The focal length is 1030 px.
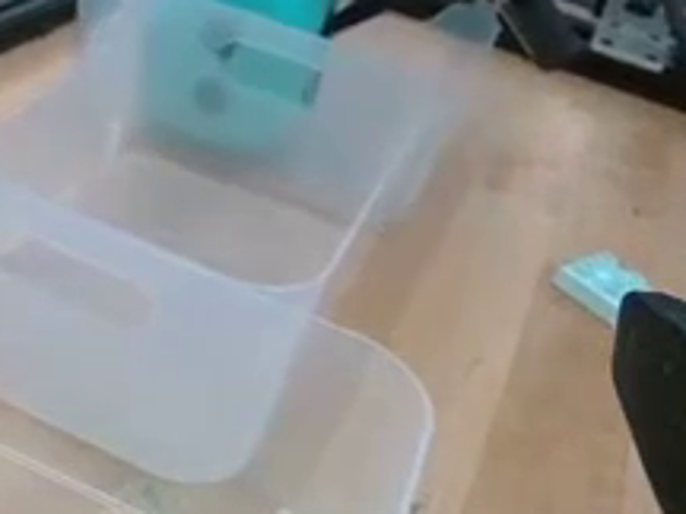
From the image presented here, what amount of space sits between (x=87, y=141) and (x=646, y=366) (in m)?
0.378

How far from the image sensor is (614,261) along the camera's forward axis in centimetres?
49.9

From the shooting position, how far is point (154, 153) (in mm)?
478

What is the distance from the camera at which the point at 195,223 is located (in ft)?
1.435

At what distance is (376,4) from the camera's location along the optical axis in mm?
484

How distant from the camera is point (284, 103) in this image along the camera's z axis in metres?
0.447

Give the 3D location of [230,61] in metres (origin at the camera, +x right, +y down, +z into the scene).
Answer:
(-0.050, -0.086, 0.447)

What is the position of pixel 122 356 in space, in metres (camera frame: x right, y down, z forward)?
(-0.063, 0.028, 0.289)

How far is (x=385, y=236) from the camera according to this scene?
1.563ft

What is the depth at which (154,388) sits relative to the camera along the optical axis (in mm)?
293

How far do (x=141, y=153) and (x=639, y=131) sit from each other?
13.48 inches

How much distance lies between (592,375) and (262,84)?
18.0cm

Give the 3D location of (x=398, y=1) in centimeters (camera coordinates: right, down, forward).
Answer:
(2.5, -12.0, 48.3)

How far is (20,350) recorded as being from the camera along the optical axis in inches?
11.85

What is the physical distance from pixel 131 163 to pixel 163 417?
196mm

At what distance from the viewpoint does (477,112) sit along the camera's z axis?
0.629 metres
